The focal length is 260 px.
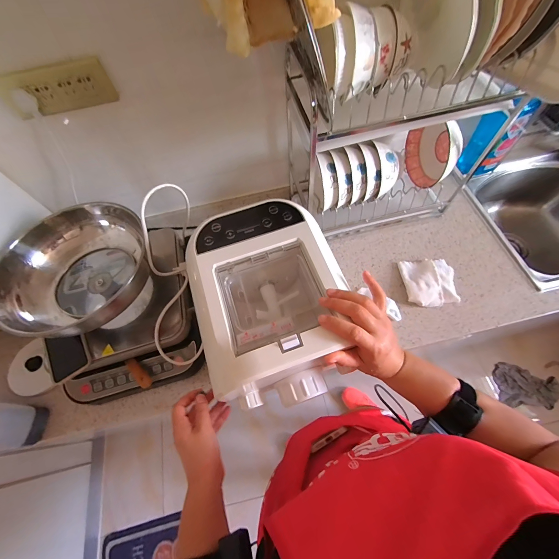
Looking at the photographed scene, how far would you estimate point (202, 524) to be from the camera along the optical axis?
33.1 centimetres

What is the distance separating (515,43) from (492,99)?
7.8cm

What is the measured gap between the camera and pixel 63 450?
96.1 cm

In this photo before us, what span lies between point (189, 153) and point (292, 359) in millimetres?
596

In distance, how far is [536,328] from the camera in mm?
1204

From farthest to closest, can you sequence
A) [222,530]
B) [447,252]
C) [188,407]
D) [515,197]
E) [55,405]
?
[515,197]
[447,252]
[55,405]
[188,407]
[222,530]

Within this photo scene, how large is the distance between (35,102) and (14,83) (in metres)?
0.033

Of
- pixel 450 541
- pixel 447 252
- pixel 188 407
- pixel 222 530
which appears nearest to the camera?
pixel 450 541

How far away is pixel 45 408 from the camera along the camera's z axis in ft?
1.932

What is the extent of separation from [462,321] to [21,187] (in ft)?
3.538

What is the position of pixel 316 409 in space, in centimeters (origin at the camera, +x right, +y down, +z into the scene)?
(16.0, 56.3, 113.3)

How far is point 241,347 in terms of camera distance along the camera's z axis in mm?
350

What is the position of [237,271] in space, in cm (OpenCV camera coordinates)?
(-6.6, -1.3, 41.7)

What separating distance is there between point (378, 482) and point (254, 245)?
0.334m

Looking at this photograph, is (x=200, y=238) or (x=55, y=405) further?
(x=55, y=405)

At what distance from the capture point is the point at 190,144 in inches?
25.93

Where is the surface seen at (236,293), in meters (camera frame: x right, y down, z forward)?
(-0.066, 0.022, 0.407)

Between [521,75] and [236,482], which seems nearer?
[521,75]

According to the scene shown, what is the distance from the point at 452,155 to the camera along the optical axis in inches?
22.69

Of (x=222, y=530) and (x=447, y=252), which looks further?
(x=447, y=252)

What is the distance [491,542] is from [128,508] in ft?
4.412

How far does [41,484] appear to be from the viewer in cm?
86.7

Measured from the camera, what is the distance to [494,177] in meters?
0.801
